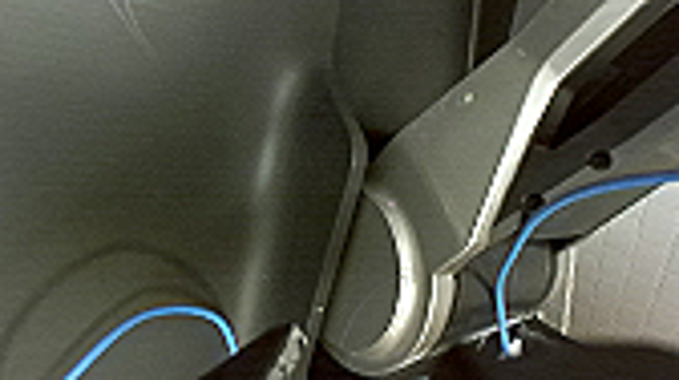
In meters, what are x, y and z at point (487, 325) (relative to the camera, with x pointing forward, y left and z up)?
(0.222, -0.093, -0.077)

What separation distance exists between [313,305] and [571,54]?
18.1 cm

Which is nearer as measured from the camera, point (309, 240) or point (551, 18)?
point (551, 18)

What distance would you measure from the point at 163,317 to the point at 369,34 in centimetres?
22.8

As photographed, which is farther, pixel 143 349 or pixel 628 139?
pixel 143 349

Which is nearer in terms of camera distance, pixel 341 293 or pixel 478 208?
pixel 478 208

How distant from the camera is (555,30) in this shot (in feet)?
0.521

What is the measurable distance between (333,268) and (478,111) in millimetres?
115

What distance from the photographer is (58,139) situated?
14.9cm

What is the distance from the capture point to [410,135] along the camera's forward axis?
0.634 feet

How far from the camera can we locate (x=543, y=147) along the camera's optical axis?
0.545 feet

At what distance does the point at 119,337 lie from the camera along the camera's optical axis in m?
0.180

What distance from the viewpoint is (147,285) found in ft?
0.606

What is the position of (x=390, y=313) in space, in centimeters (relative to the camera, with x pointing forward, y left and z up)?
(19.4, -3.0, -6.0)

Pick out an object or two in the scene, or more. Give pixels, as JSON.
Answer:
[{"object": "blue cable", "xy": [571, 200]}]

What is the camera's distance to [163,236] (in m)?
0.185

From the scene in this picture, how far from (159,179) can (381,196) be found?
0.375 ft

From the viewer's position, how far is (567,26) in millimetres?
156
